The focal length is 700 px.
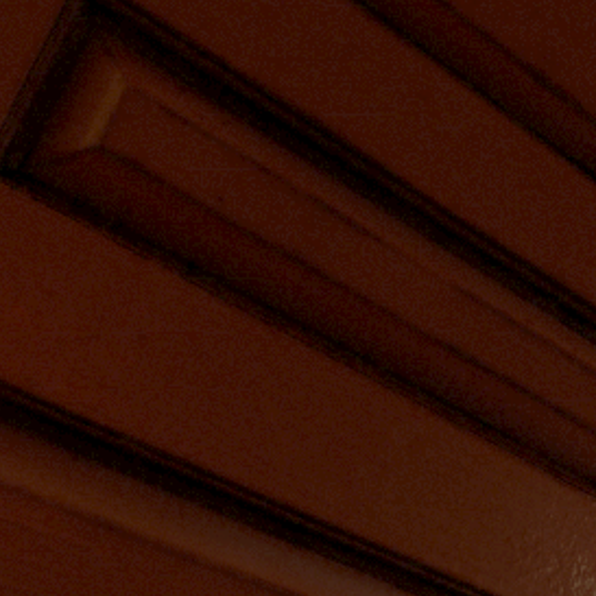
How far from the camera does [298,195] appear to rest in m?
0.72

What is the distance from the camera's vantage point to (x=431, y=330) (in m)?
0.75

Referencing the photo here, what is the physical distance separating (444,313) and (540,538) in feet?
0.88

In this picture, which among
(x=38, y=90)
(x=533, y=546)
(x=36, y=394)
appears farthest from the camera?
(x=533, y=546)

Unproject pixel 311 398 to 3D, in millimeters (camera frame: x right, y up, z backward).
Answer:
(12, -98, -663)

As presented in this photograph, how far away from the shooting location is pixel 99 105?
25.6 inches

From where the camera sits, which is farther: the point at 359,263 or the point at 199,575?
the point at 359,263

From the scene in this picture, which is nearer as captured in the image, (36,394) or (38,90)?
(36,394)

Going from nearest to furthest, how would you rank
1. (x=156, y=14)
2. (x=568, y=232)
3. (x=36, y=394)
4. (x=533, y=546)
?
(x=36, y=394)
(x=156, y=14)
(x=533, y=546)
(x=568, y=232)

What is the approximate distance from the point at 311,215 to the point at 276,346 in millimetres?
139

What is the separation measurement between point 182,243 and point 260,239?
0.25ft

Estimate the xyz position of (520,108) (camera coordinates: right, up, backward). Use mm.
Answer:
(261, 215, -911)

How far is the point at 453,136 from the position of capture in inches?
32.6

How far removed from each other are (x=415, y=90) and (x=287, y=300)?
284 mm

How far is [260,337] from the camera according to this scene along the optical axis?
2.15 feet

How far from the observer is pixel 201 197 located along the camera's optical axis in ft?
2.19

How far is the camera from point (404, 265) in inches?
29.7

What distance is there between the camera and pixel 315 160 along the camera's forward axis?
76cm

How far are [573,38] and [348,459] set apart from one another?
616 mm

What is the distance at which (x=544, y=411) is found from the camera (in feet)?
2.62

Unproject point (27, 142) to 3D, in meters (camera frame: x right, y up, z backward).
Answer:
(-0.24, 0.13, -0.63)

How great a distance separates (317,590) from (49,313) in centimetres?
35

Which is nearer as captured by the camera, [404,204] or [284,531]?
[284,531]
